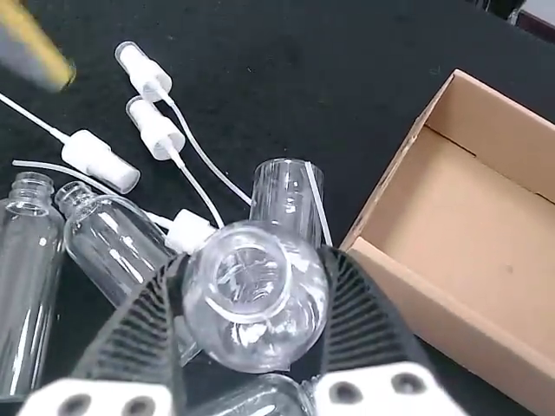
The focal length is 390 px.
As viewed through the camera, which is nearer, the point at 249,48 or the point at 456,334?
the point at 456,334

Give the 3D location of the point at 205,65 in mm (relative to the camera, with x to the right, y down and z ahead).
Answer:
(-49, -101, 287)

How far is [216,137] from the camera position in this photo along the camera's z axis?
0.865 feet

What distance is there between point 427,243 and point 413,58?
165 millimetres

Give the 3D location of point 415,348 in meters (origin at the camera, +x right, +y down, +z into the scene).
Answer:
(0.032, 0.032, 0.088)

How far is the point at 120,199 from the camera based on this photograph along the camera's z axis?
0.213m

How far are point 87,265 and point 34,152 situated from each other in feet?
0.304

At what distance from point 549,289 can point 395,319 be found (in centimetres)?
21.6

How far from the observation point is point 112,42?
282mm

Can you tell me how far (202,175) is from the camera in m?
0.251

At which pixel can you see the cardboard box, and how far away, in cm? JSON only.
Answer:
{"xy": [486, 261], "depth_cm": 25.5}

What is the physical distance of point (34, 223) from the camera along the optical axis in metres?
0.188

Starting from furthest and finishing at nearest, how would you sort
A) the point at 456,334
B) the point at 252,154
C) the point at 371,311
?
the point at 252,154 → the point at 456,334 → the point at 371,311

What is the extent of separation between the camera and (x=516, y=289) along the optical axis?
0.250 meters

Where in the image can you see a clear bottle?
(252,290)

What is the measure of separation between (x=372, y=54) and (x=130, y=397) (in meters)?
0.311

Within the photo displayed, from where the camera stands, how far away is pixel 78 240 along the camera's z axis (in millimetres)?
195

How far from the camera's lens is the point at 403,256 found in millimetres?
249

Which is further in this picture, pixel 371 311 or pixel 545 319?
pixel 545 319
